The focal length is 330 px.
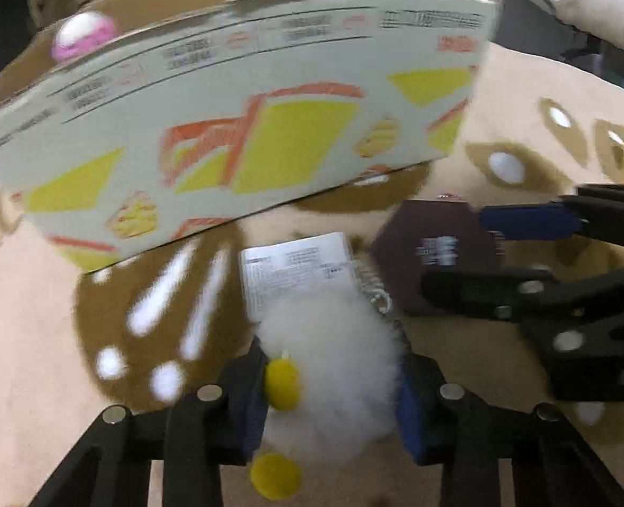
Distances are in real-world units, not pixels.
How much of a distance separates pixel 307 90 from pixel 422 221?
0.089 metres

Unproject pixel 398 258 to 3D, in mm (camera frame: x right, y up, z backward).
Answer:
(42, -3, -157)

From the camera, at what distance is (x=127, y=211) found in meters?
0.134

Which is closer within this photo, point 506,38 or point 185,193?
point 185,193

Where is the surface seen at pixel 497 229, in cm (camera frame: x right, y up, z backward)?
(9.7, 1.2, -15.3)

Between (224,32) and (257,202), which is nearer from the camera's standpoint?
(224,32)

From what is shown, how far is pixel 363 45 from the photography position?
0.354 ft

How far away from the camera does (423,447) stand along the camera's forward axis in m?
0.065

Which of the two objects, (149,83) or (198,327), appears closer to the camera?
(149,83)

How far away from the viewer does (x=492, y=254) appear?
15.1cm

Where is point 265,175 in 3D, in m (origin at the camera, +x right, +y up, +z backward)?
(-0.022, 0.037, -0.152)

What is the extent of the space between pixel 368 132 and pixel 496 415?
0.133 metres

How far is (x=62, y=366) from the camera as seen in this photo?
131mm

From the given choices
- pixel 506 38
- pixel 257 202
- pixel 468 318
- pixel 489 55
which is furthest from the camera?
pixel 506 38

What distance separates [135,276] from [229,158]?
8.3 cm

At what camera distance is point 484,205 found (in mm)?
174

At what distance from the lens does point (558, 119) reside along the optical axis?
0.223 meters

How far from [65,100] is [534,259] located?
0.229m

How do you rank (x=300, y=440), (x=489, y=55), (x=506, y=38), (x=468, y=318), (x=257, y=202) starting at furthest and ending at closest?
(x=506, y=38) > (x=489, y=55) > (x=257, y=202) > (x=468, y=318) > (x=300, y=440)

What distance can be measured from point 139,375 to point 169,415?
0.263 ft

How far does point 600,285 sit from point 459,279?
0.053 metres

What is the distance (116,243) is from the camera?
14.7 centimetres

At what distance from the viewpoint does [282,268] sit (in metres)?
0.159
